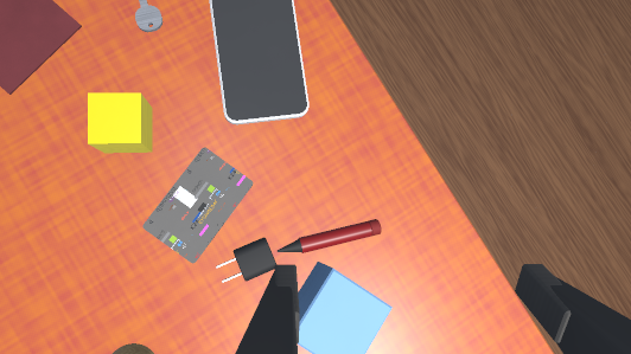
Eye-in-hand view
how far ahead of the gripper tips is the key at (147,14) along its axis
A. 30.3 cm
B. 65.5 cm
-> A.
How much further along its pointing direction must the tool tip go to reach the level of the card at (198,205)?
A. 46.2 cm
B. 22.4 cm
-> B.
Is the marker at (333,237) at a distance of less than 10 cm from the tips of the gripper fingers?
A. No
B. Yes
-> A.
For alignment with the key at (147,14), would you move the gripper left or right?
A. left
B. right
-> A.
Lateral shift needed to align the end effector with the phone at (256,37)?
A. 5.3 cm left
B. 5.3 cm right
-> A.
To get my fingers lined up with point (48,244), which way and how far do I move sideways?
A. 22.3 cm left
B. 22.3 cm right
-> A.
